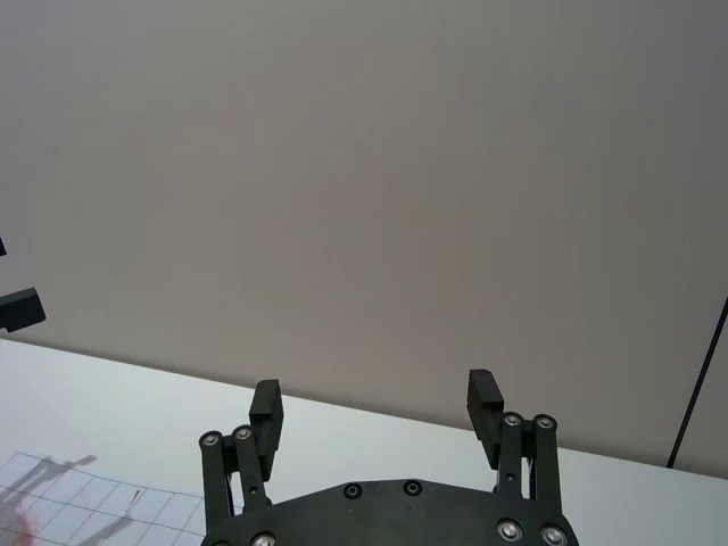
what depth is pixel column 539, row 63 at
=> Roughly 29.4 cm from the viewpoint.
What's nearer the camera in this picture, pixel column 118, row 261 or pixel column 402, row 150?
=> Pixel column 402, row 150.
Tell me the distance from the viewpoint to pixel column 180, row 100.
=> It's about 37.8 cm away.
